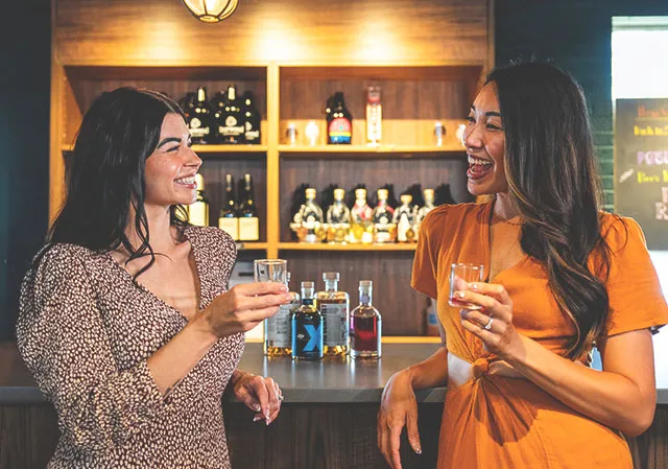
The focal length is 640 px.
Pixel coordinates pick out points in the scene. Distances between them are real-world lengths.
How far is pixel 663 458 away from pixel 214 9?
5.92 ft

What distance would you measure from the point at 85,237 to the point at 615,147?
9.45ft

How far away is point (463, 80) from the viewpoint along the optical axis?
3301 mm

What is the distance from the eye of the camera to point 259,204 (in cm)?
335

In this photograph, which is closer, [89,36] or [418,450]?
[418,450]

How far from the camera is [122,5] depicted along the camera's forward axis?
3.01 meters

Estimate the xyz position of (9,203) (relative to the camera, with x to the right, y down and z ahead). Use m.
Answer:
(-1.63, -0.16, 3.22)

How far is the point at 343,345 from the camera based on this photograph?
1.84m

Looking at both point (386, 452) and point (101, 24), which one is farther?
point (101, 24)

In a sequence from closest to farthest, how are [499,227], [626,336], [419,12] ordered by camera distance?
1. [626,336]
2. [499,227]
3. [419,12]

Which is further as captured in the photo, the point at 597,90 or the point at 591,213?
the point at 597,90

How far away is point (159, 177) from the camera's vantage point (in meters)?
1.37

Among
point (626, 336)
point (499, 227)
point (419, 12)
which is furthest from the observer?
point (419, 12)

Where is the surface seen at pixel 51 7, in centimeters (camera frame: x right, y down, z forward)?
(-131, -105, 298)

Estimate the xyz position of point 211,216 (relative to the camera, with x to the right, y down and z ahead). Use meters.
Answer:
(-0.64, -0.09, 3.36)

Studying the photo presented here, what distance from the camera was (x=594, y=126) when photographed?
3303 mm

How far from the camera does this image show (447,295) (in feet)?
4.18

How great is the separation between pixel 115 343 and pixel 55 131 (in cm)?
215

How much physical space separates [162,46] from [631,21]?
239 cm

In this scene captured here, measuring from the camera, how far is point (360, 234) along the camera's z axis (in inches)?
127

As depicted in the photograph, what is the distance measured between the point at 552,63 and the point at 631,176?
7.57 ft

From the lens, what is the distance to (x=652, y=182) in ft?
10.9

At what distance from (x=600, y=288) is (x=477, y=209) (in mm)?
333
